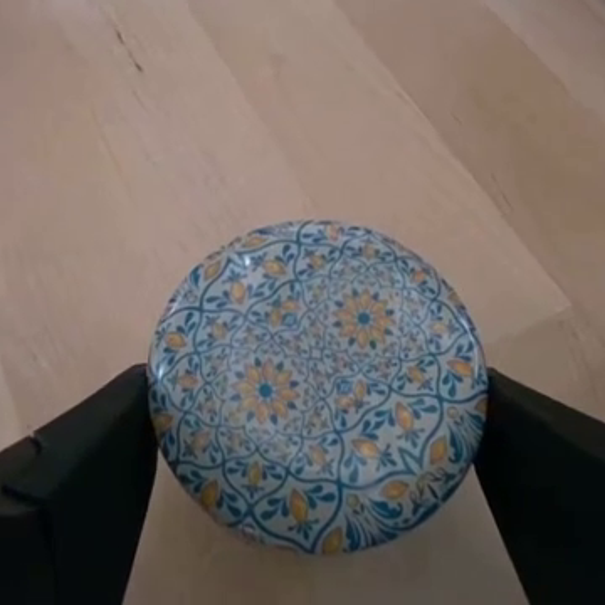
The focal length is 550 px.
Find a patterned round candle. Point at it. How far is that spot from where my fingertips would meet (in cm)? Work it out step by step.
Where the fingertips would meet: at (318, 391), depth ≈ 10.9 cm
Patterned round candle: at (320, 380), depth ≈ 9.9 cm
Forward = object depth - fingertip depth = 9.9 - 10.9 = -1.0 cm
Right of the fingertips ≈ -0.1 cm
Down from the fingertips ≈ -0.4 cm
Distance = √(forward² + right² + down²) = √((-1.0)² + (-0.1)² + (-0.4)²) = 1.1 cm
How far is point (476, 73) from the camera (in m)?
0.17
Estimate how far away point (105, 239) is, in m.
0.15
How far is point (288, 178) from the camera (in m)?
0.16
